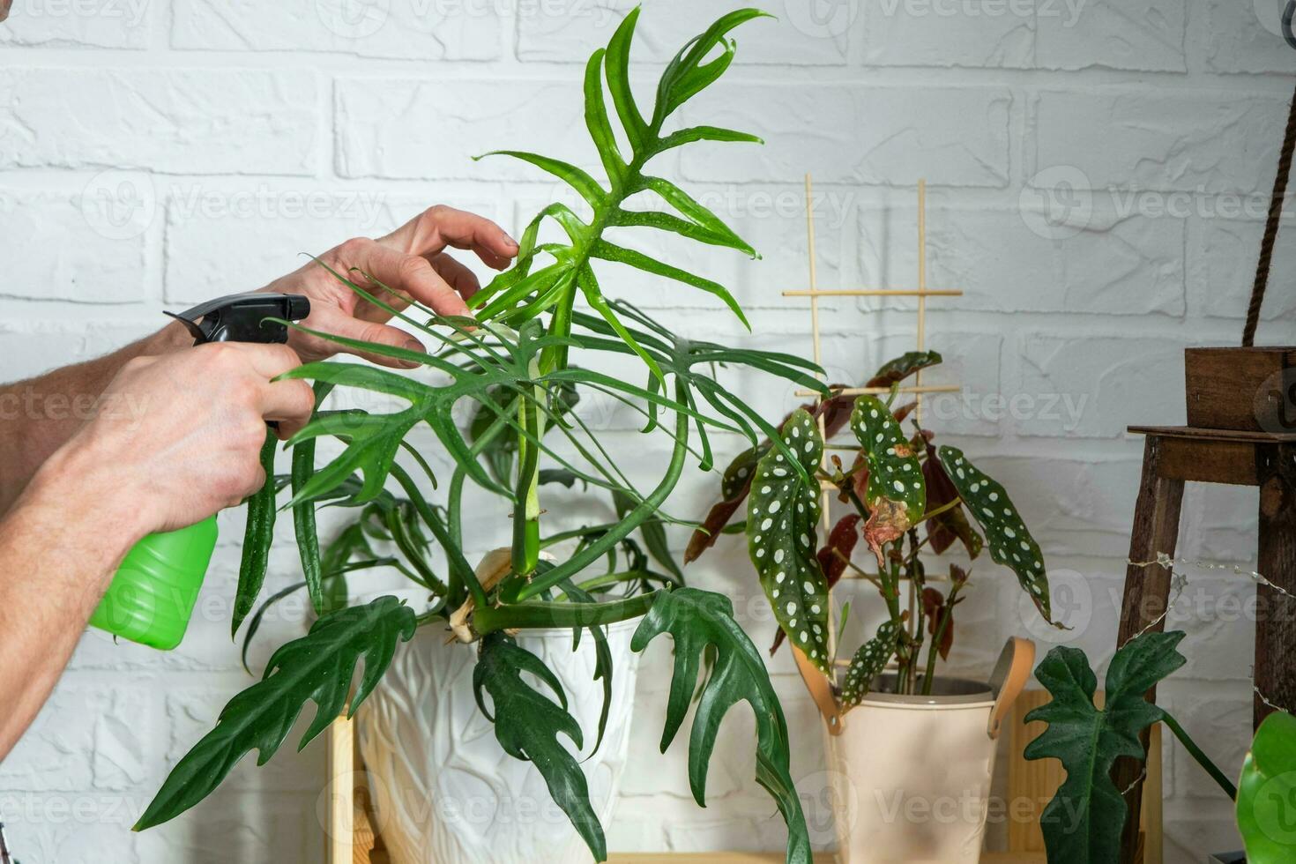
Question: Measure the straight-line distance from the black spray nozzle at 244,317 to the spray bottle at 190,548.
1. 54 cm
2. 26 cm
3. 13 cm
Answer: 3

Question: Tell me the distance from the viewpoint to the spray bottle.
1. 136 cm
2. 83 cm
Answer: 2

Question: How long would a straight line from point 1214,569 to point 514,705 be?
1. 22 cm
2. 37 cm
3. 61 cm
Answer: 3

